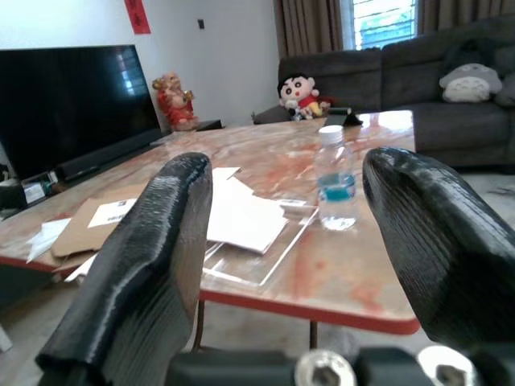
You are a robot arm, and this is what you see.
(1) What does the bottle seen at (333, 158) measure lengthwise (millimetres)?
Solution: about 138 mm
(2) open gripper how much for the bottle seen at (333, 158) (millimetres)?
Solution: about 46 mm
